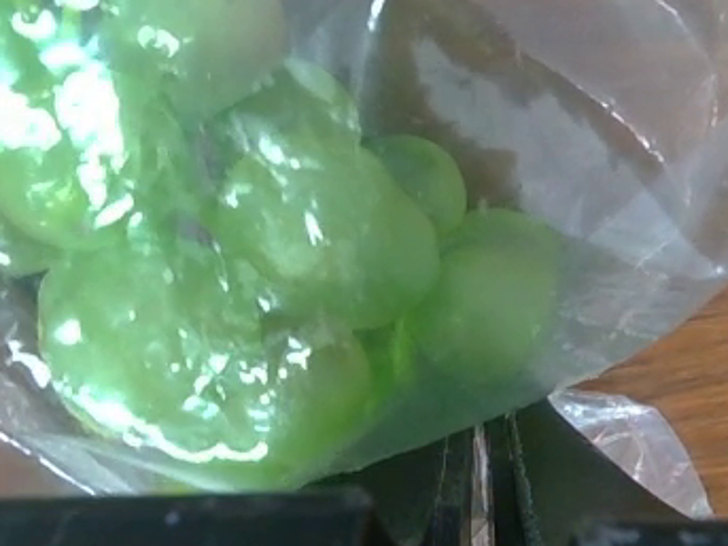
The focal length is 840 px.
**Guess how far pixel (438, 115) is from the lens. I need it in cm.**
11.6 centimeters

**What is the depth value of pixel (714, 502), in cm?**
17.2 centimeters

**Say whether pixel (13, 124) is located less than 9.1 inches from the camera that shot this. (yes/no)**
Yes

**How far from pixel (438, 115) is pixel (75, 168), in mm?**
47 millimeters

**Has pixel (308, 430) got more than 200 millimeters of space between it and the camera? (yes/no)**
No

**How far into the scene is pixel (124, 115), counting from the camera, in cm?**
9.8 centimeters

